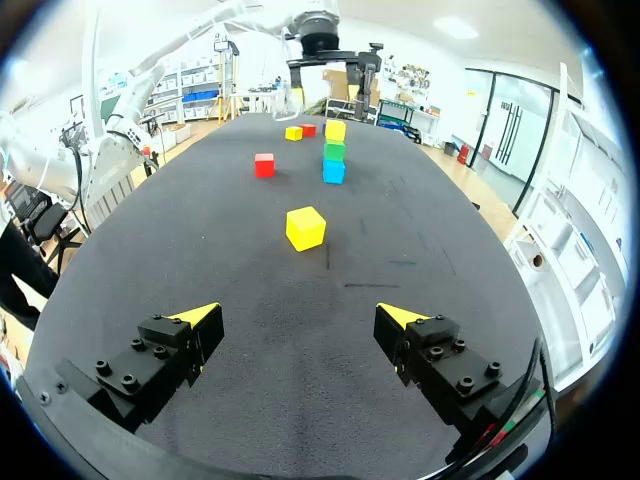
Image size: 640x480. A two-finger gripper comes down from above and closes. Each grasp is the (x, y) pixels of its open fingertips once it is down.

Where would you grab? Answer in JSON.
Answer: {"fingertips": [[285, 220], [311, 253]]}

